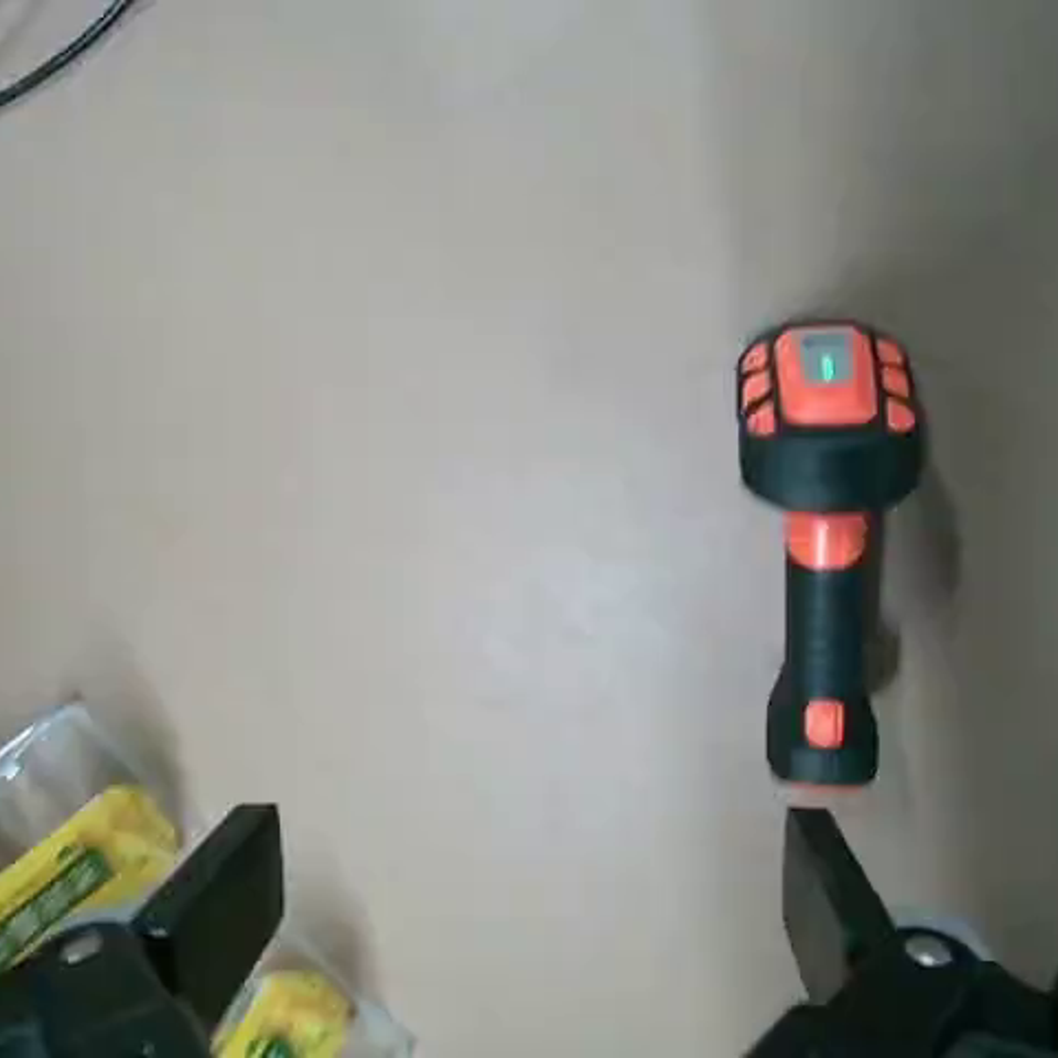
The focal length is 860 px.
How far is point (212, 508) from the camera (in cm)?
47.2
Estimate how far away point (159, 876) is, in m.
0.505
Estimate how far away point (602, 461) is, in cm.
42.1
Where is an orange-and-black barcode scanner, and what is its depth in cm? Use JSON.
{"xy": [827, 397], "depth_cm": 32.1}
